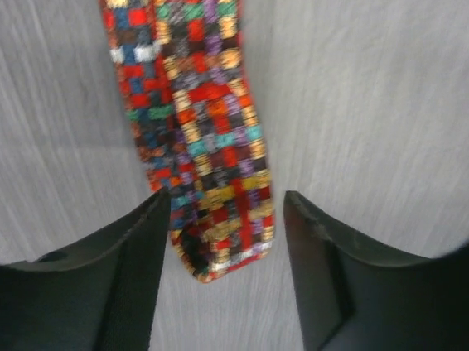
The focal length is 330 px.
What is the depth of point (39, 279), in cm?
4.6
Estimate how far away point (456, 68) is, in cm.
15.7
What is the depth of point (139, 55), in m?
0.133
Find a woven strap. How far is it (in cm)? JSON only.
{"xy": [169, 7], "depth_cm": 12.2}
